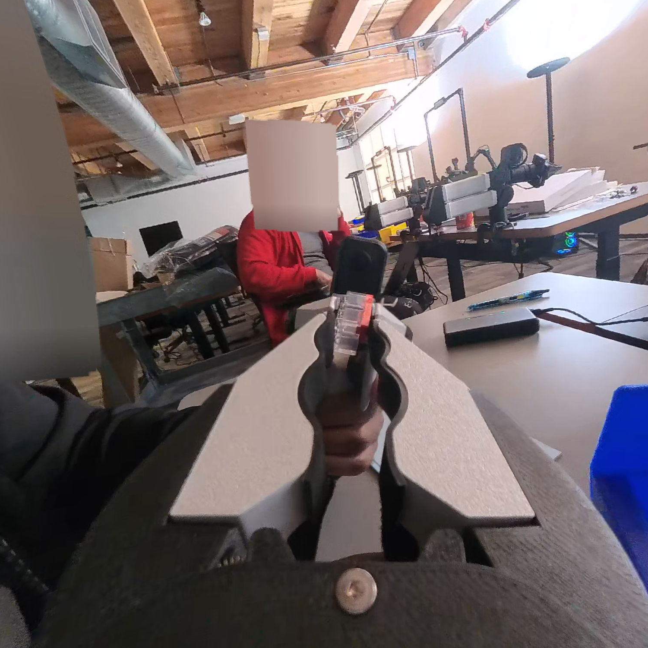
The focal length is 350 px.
Between the spot at (617, 49) and the spot at (344, 439), which is nearer the lens? Use a full sentence. The nearer to the camera, of the spot at (344, 439) and the spot at (617, 49), is the spot at (344, 439).
From the camera, how far is the spot at (111, 61)? Use a full sentence. The distance from the camera to the spot at (111, 61) is 9.9 ft.
Estimate depth: the spot at (129, 78). Use a full sentence. From the lens, the spot at (129, 78) is about 15.9 ft away.
